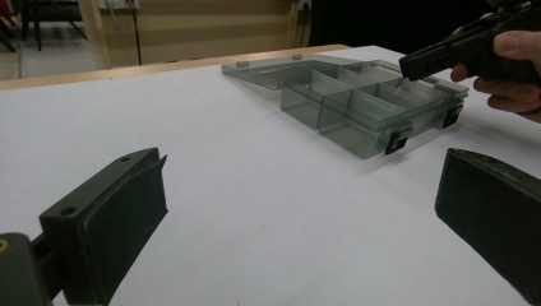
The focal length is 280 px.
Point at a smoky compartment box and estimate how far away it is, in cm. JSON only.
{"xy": [350, 97], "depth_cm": 29.8}
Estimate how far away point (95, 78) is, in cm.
41.2
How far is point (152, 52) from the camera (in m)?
1.489
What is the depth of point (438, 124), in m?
0.330
